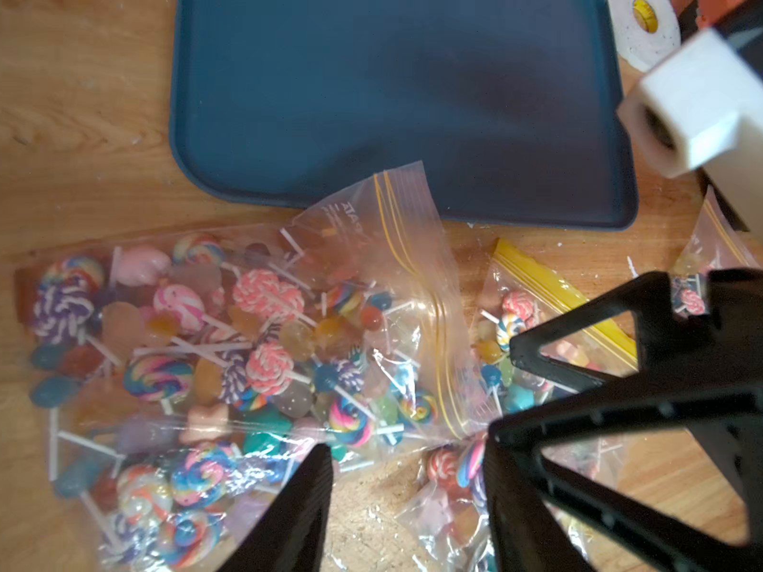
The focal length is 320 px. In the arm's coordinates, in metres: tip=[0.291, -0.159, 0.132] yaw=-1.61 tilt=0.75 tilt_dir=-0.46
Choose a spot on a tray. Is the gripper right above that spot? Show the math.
Tray: at (387, 99)
Going straight down, the gripper lands at: (348, 407)
Gap right in the picture ≈ 0.027 m
Gap up in the picture ≈ 0.200 m
Picture right, in the arm's axes = (cos(yaw), sin(yaw)) = (cos(-1.61), sin(-1.61)) = (-0.039, -0.999)
Picture up, in the arm's axes = (-sin(yaw), cos(yaw)) = (0.999, -0.039)
Move = gap right × picture right + gap up × picture up = 0.027 × (-0.039, -0.999) + 0.200 × (0.999, -0.039) = (0.199, -0.035) m
Target = tip + move = (0.291, -0.159) + (0.199, -0.035) = (0.490, -0.194) m
Length of the move = √(0.199² + (-0.035)²) = 0.202 m
Lined up (within 0.02 m)? 0.202 ≥ 0.02, so no
